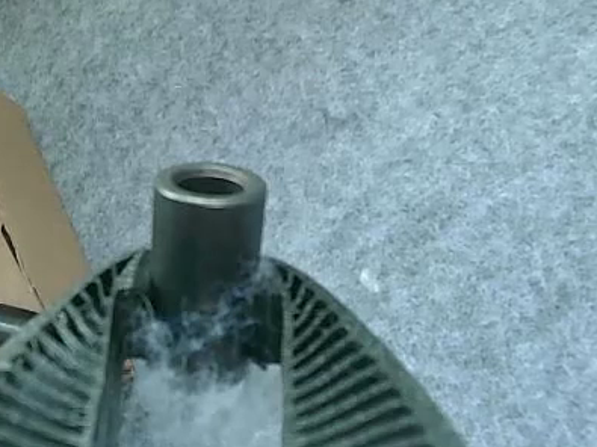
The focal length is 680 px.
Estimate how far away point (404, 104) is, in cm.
25.2
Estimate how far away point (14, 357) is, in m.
0.09
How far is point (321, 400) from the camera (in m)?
0.09
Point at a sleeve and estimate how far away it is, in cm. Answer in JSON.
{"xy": [210, 218], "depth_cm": 10.7}
